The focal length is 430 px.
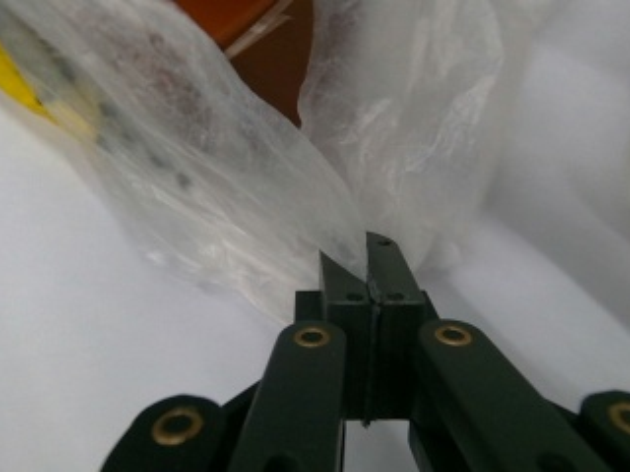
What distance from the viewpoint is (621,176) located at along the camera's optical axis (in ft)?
0.37

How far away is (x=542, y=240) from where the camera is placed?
109 millimetres

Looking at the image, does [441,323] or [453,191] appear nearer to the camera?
[441,323]

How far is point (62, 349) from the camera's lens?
0.428ft

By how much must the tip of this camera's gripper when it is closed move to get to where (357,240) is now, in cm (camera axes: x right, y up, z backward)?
(-0.1, 0.8, 2.0)

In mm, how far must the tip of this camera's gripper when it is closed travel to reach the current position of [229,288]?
33

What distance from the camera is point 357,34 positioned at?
4.97 inches

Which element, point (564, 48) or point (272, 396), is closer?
point (272, 396)

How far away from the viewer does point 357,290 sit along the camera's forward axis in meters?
0.08

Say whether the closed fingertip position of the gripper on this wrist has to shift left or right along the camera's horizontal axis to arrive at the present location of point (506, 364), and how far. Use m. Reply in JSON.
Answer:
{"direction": "right", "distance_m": 0.018}

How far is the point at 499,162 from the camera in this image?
0.12 metres

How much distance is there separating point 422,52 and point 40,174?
5.78 inches

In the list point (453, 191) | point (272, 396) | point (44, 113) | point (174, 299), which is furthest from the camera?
point (44, 113)

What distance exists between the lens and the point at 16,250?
0.15 meters

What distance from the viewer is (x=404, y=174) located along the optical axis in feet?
0.34

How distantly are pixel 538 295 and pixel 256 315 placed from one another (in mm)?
70

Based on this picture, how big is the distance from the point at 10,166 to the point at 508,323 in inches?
7.44

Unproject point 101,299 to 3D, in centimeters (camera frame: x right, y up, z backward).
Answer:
(-6.7, -2.0, -13.5)

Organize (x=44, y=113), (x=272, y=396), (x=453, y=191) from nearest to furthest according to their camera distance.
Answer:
(x=272, y=396)
(x=453, y=191)
(x=44, y=113)

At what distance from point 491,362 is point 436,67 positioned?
8.8cm

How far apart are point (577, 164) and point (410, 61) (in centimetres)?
5.4

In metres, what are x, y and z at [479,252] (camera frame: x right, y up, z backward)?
(0.043, -0.004, -0.112)

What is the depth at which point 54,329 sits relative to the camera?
134 millimetres

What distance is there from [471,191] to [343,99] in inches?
1.70

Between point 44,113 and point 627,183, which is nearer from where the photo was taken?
point 627,183

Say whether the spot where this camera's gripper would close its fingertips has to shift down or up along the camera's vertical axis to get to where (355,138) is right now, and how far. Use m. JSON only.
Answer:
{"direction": "up", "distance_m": 0.034}

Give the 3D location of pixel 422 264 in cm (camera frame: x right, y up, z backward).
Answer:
(2.4, -0.6, -9.7)
